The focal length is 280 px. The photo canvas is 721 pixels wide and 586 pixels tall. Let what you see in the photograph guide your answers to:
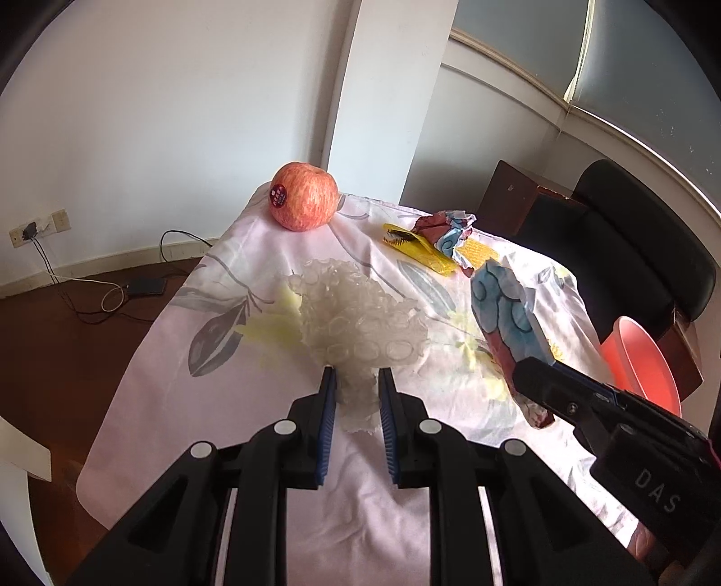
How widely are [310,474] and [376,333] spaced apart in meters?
0.068

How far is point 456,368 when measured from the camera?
0.224 meters

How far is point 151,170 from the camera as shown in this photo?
63.5 cm

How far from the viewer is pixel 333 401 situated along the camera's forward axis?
0.346 feet

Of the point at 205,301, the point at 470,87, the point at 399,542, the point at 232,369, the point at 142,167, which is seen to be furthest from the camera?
the point at 470,87

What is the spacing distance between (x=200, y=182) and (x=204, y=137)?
0.157 metres

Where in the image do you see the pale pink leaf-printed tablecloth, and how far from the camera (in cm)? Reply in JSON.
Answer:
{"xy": [180, 361], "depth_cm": 17.0}

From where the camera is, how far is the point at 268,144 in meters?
0.736

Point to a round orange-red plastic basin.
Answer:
[649, 365]

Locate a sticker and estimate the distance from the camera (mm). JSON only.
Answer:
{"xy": [278, 196], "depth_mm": 276}

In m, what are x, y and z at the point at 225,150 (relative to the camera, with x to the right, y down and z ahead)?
(-0.418, -0.488, 0.700)

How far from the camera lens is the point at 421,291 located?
0.282m

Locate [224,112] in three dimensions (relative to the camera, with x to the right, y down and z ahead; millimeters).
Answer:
(-398, -576, 603)

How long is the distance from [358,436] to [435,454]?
111mm

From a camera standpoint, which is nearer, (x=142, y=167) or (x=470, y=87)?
(x=142, y=167)

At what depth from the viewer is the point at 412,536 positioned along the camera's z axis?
0.124 metres

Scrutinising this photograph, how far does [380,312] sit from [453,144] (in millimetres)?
1228

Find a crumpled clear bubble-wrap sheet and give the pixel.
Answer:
(361, 316)

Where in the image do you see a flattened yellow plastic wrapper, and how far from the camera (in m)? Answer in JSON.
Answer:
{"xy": [419, 250], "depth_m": 0.300}

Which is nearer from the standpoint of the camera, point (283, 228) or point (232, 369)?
point (232, 369)

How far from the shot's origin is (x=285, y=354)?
200mm

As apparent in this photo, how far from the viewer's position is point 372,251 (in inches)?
11.89
